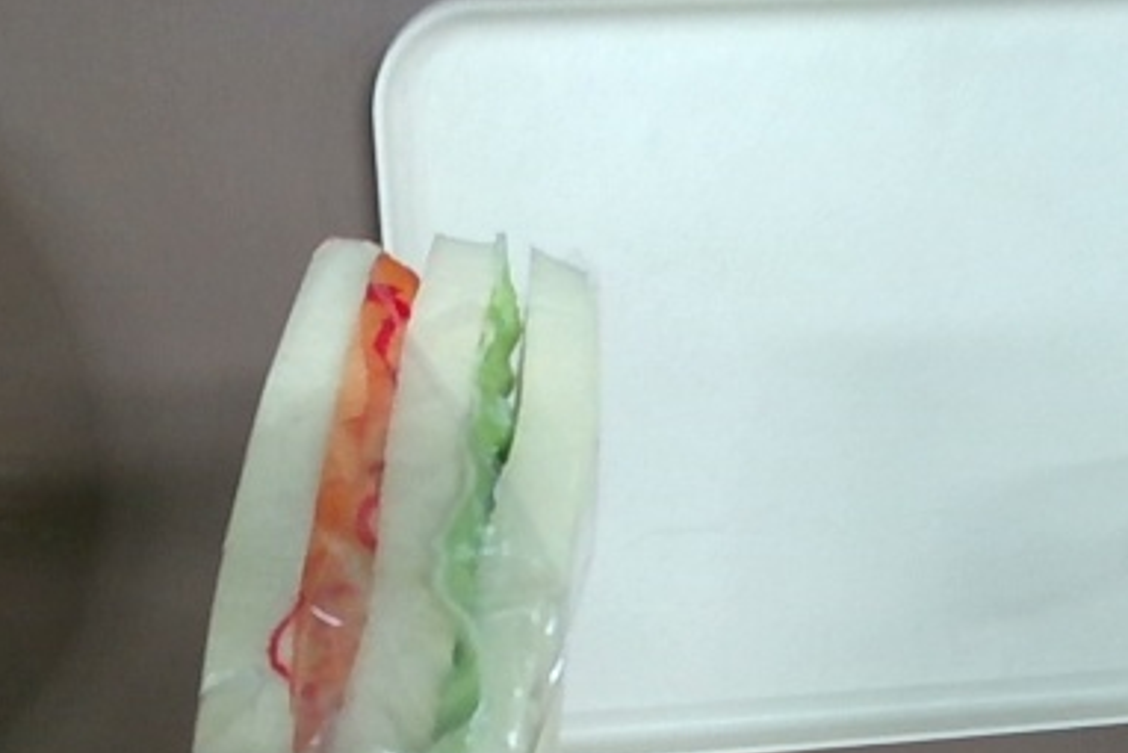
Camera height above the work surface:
39.4 centimeters
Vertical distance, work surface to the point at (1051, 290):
0.0 centimeters
